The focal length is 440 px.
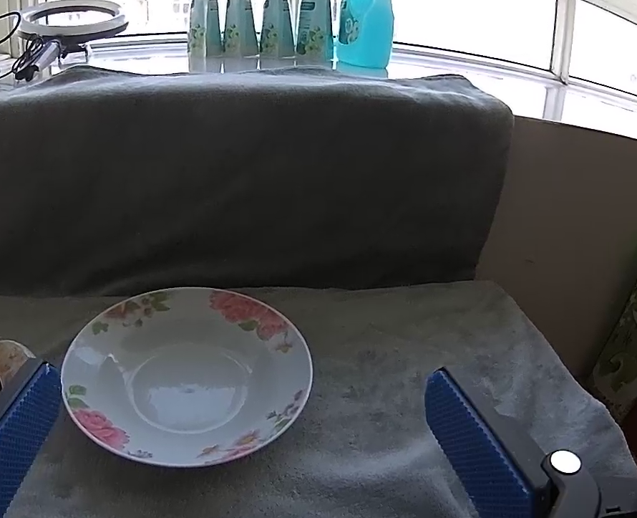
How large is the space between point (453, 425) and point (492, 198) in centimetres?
39.6

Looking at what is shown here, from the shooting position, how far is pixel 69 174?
354mm

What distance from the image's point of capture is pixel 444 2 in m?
1.074

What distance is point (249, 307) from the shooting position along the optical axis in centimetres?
36.1

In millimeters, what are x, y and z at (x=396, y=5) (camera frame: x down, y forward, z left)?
(-681, 1054, -241)

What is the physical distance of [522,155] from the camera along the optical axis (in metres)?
0.452

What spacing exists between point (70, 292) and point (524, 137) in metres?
0.521

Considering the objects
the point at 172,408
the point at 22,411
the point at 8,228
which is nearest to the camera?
the point at 22,411

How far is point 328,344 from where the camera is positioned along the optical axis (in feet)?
1.219

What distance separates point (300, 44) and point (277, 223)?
440 millimetres

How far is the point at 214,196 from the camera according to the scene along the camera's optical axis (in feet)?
1.303

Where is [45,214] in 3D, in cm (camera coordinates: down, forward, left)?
(-4.2, 36.7, 26.2)

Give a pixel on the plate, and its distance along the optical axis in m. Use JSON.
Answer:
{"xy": [100, 355], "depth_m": 0.301}

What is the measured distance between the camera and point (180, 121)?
1.173 feet

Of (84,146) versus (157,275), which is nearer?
(84,146)

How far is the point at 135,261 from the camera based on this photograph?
16.26 inches

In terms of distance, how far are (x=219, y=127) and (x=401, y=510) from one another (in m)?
0.330

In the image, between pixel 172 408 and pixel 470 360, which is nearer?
pixel 172 408
